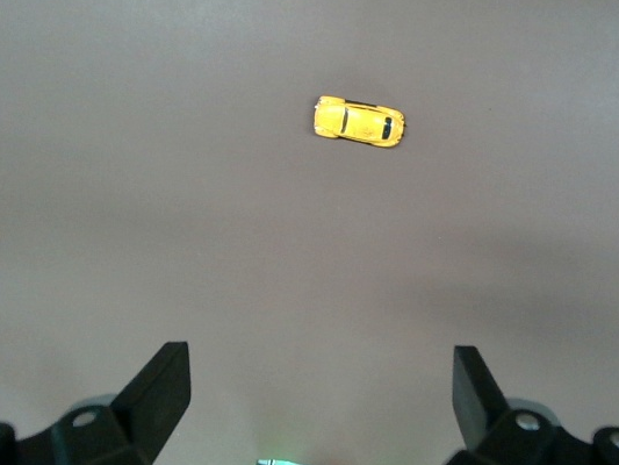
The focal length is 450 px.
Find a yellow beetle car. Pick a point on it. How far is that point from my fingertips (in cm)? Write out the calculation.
Where the fingertips would meet: at (325, 355), depth ≈ 16.4 cm
Yellow beetle car: at (371, 124), depth ≈ 51.4 cm
Forward = object depth - fingertip depth = 51.4 - 16.4 = 35.0 cm
Right of the fingertips ≈ 2.9 cm
Down from the fingertips ≈ -13.5 cm
Total distance = √(forward² + right² + down²) = √(35.0² + 2.9² + (-13.5)²) = 37.6 cm
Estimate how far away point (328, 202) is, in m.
0.572
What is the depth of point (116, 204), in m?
0.585
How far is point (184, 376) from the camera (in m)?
0.149
